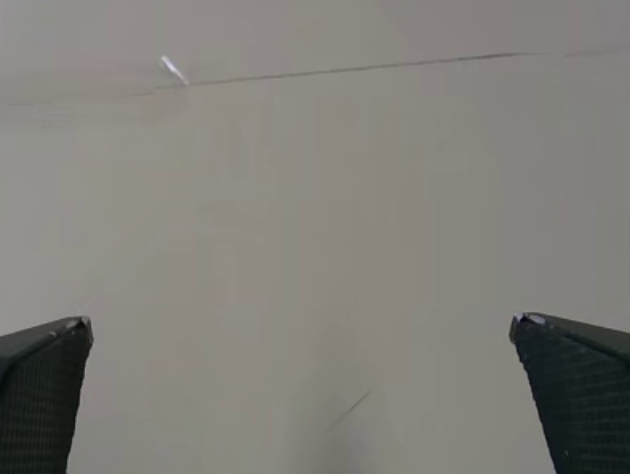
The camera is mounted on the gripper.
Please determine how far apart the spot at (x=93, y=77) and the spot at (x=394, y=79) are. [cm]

15.1 cm

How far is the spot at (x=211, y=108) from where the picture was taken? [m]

0.291 m

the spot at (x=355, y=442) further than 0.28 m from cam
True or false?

false

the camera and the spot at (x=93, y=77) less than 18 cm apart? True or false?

false

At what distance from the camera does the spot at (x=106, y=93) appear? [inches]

12.1 in

